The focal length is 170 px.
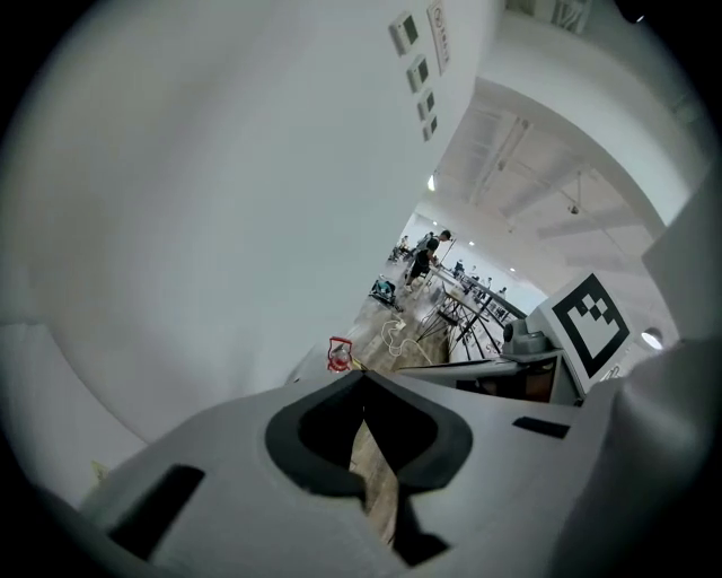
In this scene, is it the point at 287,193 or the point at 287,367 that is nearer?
the point at 287,193

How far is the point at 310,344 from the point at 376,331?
4.381ft

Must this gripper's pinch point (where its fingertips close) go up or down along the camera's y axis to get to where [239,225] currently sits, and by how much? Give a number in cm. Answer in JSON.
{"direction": "up", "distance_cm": 14.8}

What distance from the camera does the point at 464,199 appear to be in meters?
3.78

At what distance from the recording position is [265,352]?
479 mm

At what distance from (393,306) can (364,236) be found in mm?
2172

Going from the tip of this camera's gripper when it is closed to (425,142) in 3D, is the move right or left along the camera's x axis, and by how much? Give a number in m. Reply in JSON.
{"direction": "right", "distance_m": 0.259}

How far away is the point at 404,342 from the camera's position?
198.5 centimetres

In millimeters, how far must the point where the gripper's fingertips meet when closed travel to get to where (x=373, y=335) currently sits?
1887

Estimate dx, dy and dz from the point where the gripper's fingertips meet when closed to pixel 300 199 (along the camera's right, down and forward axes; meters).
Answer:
(-0.116, -0.218, 0.175)

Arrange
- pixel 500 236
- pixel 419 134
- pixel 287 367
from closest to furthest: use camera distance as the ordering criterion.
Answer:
pixel 419 134
pixel 287 367
pixel 500 236

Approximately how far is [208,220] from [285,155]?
0.15m

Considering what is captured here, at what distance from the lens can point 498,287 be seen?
4.00 m

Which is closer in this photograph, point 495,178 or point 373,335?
point 373,335

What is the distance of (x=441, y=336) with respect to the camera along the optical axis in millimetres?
2340

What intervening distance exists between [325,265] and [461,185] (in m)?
4.82

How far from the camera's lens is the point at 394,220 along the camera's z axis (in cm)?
75.5

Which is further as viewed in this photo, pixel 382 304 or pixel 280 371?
pixel 382 304

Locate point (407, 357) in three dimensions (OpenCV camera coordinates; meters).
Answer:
(0.542, 0.772, 1.782)

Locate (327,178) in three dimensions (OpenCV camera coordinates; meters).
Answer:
(-0.063, -0.220, 0.305)

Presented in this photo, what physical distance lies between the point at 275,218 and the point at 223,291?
0.16 meters

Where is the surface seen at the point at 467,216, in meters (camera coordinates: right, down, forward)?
(2.867, -1.909, 3.866)

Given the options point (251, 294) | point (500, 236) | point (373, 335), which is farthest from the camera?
point (500, 236)

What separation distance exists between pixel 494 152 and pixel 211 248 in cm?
401.0

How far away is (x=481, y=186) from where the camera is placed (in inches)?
123.34

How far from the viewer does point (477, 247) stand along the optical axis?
400.7 cm

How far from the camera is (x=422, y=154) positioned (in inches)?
22.60
